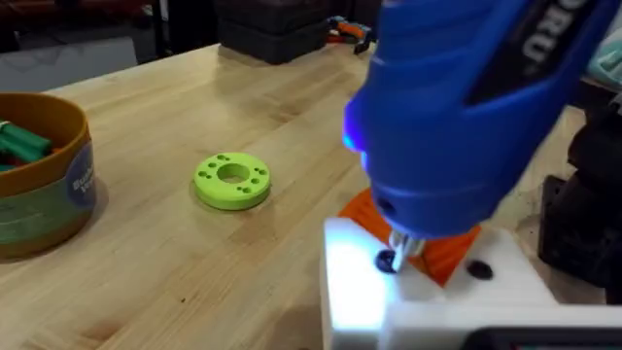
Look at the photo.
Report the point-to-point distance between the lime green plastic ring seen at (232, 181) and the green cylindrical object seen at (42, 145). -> 19.0 cm
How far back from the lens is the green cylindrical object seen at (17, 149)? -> 29.6 cm
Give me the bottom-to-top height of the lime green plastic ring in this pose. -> 2.2 cm
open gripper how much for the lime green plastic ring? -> 8.5 cm
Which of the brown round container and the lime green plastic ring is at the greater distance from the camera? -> the lime green plastic ring
